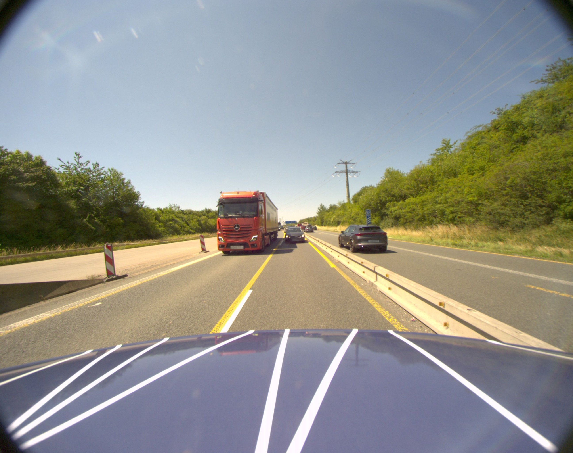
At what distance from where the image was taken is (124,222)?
35.7 meters

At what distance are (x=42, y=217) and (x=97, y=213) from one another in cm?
704

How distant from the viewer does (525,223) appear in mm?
11073

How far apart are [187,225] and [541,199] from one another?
60054 mm

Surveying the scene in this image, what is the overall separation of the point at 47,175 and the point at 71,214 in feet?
18.2

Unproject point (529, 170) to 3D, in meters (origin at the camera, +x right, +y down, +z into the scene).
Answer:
(12.97, -3.12, 10.81)

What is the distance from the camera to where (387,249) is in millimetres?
8152

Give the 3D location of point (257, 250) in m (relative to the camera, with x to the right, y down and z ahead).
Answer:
(-1.70, 1.19, 11.26)

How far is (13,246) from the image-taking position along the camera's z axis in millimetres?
21346

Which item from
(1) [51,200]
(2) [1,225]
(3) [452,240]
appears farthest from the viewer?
(1) [51,200]

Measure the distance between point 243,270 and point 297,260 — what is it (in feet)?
9.20

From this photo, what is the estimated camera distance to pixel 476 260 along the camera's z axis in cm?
820

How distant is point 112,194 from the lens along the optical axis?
1389 inches

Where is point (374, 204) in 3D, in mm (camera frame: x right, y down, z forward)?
(12504, -3429, 29034)

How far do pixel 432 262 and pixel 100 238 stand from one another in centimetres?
4096

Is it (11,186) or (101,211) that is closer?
(11,186)

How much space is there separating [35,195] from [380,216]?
4384cm

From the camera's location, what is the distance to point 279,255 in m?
11.6

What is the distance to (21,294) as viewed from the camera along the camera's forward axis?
14.7ft

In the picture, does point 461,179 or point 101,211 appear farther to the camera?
point 101,211

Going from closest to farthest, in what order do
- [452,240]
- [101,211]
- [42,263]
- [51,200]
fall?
[452,240] → [42,263] → [51,200] → [101,211]

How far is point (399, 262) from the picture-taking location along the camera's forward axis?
8.52m

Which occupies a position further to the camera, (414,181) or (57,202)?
(57,202)
